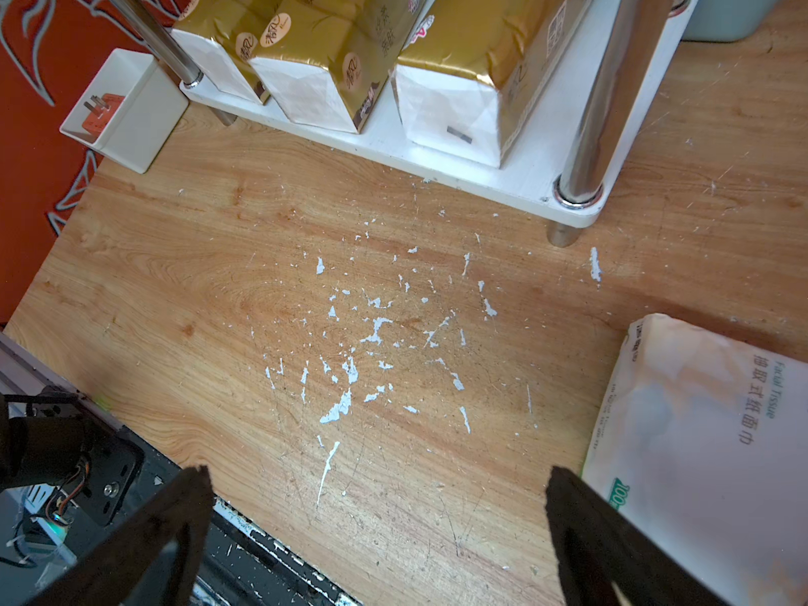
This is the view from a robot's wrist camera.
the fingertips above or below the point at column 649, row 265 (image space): below
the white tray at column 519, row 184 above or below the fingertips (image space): above
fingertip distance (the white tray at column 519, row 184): 9 in
